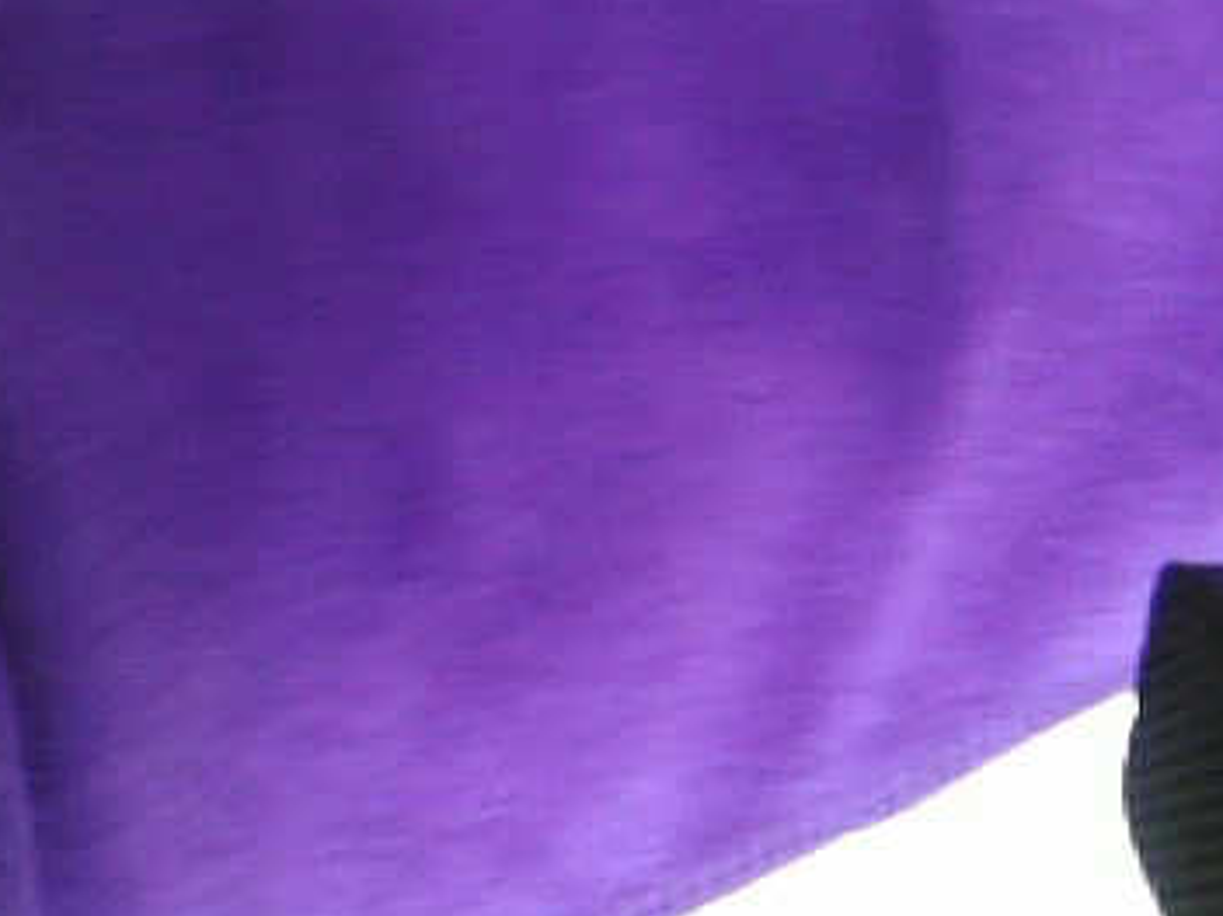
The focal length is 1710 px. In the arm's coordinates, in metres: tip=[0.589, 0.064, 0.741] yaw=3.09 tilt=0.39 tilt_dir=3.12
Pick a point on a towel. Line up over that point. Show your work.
Towel: at (541, 113)
Where the gripper would land: (472, 615)
Error right in the image ≈ 0.005 m
Error up in the image ≈ 0.038 m
Image right, in the arm's axes = (cos(yaw), sin(yaw)) = (cos(3.09), sin(3.09)) = (-0.999, 0.052)
Image up, in the arm's axes = (-sin(yaw), cos(yaw)) = (-0.052, -0.999)
Move = error right × image right + error up × image up = 0.005 × (-0.999, 0.052) + 0.038 × (-0.052, -0.999) = (-0.007, -0.038) m
Target = tip + move = (0.589, 0.064) + (-0.007, -0.038) = (0.582, 0.026) m
Distance to move = √((-0.007)² + (-0.038)²) = 0.039 m
Lined up already (within 0.02 m)? 0.039 ≥ 0.02, so no
